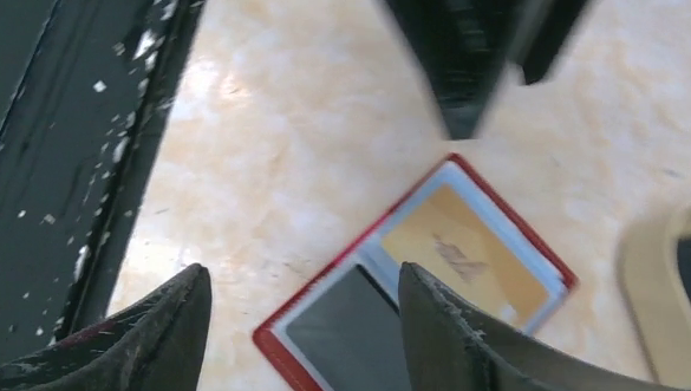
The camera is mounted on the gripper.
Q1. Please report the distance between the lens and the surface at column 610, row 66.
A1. 35.2 centimeters

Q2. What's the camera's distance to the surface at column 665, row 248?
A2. 27.3 centimeters

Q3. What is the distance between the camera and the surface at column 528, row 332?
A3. 28.1 centimeters

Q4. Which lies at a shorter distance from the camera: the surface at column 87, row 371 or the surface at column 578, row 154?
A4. the surface at column 87, row 371

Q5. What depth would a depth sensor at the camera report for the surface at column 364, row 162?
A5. 29.8 centimeters

